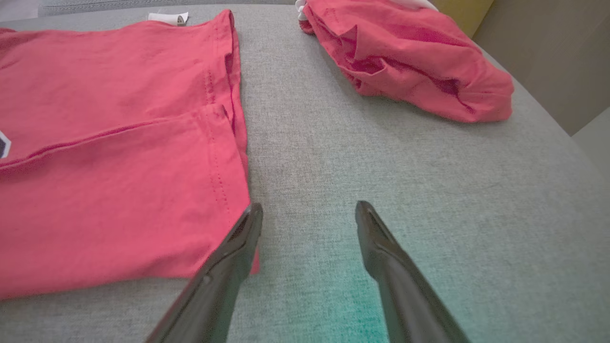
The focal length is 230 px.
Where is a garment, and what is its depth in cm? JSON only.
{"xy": [401, 50], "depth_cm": 14.3}
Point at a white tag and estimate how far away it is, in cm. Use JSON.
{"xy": [174, 19], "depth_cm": 22.0}
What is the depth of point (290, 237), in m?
0.122
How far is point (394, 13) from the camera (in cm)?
18.8
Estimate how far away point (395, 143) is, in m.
0.161
